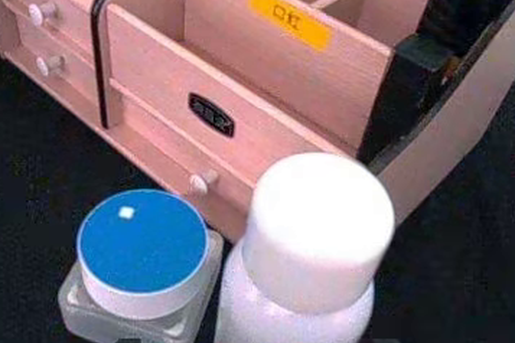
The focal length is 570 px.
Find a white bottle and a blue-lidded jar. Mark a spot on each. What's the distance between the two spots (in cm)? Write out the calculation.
White bottle: at (299, 293), depth ≈ 14.0 cm
Blue-lidded jar: at (143, 250), depth ≈ 23.1 cm
Gap in the image plane ≈ 5.2 cm
Depth gap = 23.1 - 14.0 = 9.1 cm
Total distance = √(gap in the image plane² + depth gap²) = √(5.2² + 9.1²) = 10.5 cm
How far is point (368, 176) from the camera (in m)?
0.143
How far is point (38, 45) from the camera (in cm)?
37.0
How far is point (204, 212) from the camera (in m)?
0.312
